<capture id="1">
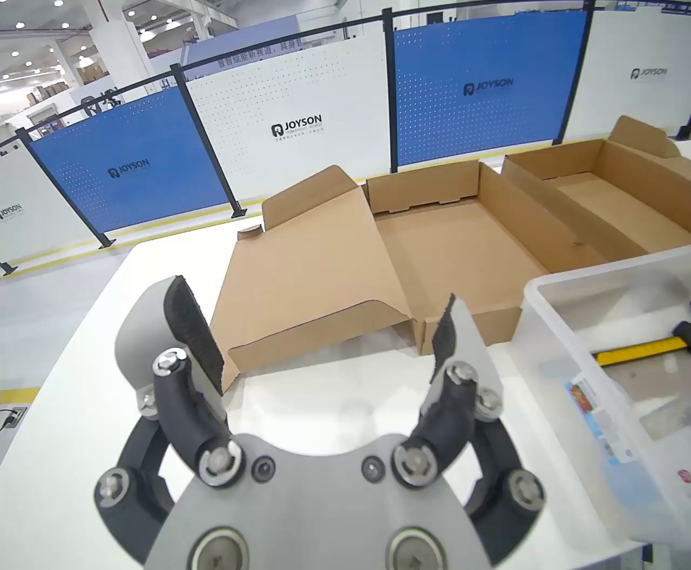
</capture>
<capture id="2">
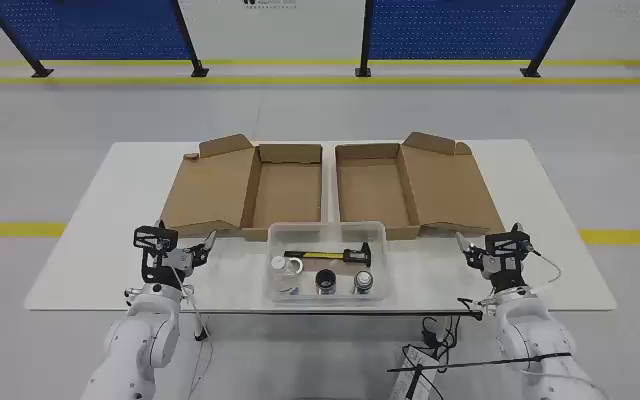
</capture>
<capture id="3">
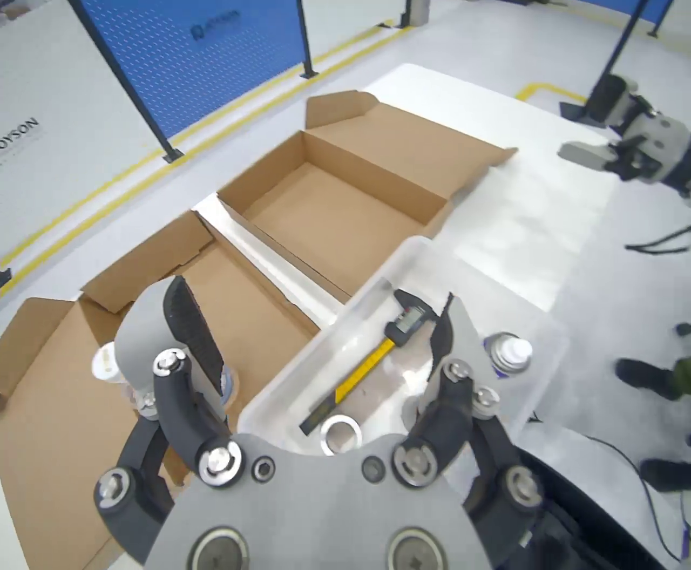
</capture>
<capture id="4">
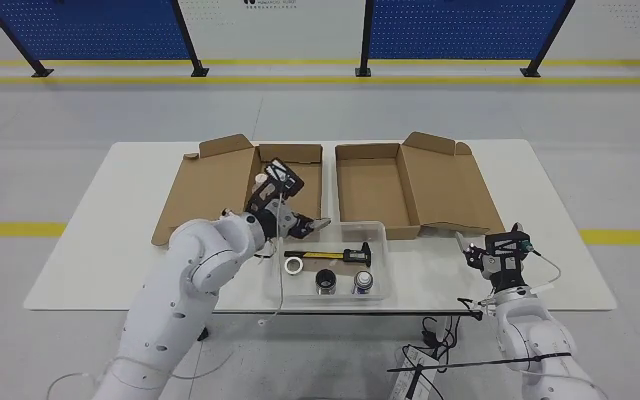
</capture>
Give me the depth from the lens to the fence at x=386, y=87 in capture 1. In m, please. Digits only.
1.87
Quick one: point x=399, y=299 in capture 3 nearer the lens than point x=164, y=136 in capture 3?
Yes
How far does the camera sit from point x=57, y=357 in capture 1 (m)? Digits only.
1.50
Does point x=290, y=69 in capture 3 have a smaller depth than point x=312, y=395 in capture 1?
No
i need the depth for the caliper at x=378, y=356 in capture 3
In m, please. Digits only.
0.34
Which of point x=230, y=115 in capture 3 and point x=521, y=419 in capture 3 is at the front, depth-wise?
point x=521, y=419 in capture 3
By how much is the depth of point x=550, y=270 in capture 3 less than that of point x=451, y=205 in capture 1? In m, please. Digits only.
0.09
